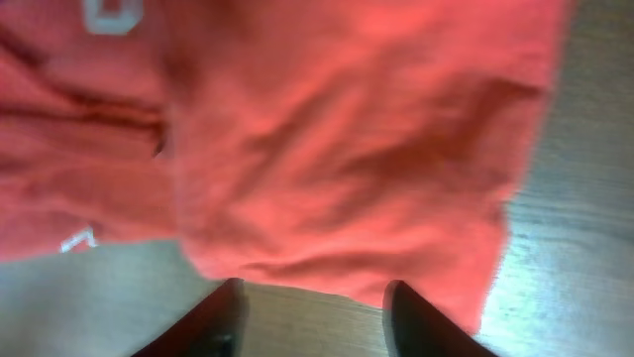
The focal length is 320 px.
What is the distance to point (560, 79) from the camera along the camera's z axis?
153 mm

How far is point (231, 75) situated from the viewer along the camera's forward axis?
16.6 centimetres

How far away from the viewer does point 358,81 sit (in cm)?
16.2

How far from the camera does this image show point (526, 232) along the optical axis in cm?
18.0

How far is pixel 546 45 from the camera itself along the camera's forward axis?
0.147m

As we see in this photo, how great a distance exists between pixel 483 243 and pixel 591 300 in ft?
0.269

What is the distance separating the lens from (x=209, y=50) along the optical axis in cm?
16.5

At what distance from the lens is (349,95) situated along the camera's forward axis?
16.4cm

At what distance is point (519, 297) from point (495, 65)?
0.138m

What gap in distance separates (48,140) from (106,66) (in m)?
0.057

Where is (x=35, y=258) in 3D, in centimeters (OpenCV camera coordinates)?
(-21.9, 6.4, 25.0)

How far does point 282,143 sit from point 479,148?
0.334 ft

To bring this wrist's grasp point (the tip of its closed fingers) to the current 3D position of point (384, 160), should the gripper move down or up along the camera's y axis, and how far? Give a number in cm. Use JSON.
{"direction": "up", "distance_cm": 4.4}

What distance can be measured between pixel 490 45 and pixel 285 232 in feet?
0.456

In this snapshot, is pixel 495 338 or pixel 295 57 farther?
pixel 495 338

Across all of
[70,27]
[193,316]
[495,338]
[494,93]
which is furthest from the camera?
[495,338]

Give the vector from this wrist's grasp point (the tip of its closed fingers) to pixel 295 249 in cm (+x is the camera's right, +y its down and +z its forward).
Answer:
(-1.0, 0.6, 8.9)

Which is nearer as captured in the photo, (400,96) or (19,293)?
(400,96)

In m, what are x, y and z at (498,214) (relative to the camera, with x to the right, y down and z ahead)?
(0.099, 0.020, 0.170)

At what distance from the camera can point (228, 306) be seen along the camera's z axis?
0.078m

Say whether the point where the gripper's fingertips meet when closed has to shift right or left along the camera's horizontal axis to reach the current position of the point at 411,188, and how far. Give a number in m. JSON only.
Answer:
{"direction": "right", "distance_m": 0.052}

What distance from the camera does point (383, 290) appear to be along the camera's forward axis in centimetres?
18.8

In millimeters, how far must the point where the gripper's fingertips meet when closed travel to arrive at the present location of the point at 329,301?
134

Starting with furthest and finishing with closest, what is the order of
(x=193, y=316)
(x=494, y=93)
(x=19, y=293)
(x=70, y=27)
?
(x=19, y=293) → (x=70, y=27) → (x=494, y=93) → (x=193, y=316)

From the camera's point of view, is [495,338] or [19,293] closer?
[495,338]

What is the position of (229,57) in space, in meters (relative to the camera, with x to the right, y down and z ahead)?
(-0.043, -0.062, 0.164)

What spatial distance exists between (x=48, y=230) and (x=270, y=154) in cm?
17.5
